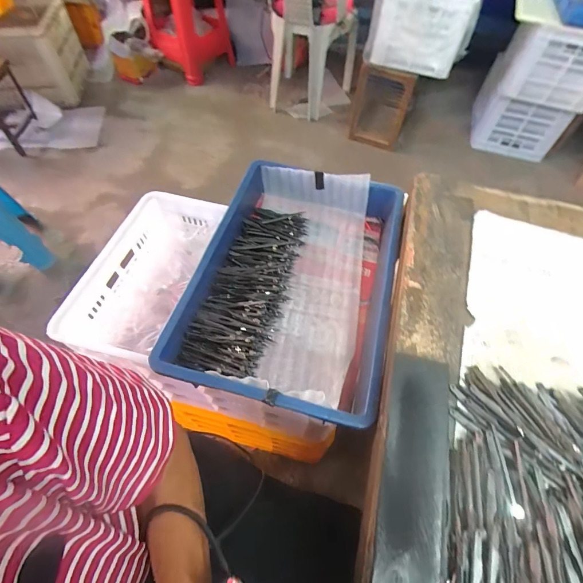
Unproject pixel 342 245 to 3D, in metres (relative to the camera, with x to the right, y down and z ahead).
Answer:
(0.095, -0.084, 0.612)

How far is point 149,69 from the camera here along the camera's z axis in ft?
5.755

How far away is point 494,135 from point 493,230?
1.400m

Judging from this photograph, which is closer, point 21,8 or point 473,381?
point 473,381

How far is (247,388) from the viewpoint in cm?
40.5

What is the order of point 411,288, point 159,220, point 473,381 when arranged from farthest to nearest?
1. point 159,220
2. point 411,288
3. point 473,381

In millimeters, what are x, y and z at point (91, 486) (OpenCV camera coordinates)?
(-130, 126, 215)

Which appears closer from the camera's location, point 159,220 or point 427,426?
point 427,426

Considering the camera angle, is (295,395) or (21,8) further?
(21,8)

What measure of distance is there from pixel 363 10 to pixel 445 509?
2.019 meters

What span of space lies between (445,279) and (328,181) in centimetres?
28.3

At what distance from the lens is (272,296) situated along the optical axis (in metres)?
0.508

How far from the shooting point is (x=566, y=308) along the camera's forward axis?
433 millimetres

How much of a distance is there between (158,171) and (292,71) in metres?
0.919

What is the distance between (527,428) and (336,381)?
0.223m

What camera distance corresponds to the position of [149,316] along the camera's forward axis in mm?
644

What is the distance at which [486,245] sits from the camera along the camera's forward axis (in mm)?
478

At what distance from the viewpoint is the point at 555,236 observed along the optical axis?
50.1cm

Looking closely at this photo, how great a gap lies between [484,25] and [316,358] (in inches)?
69.09

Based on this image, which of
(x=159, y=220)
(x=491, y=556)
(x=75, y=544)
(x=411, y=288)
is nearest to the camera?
(x=75, y=544)

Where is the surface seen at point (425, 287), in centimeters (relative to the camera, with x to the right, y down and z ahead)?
(17.7, -0.5, 43.9)

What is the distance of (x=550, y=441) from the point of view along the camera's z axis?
1.050 feet

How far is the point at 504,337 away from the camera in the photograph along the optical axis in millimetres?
406
